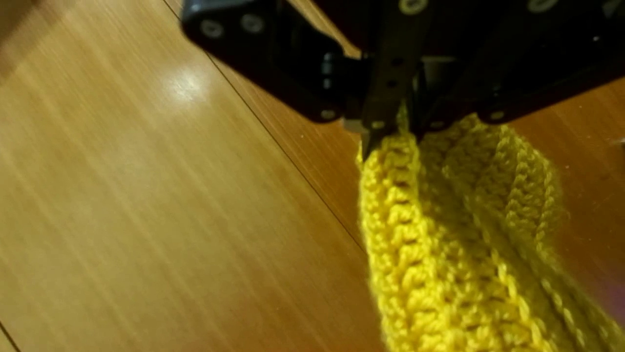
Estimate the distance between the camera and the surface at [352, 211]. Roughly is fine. 27 cm.
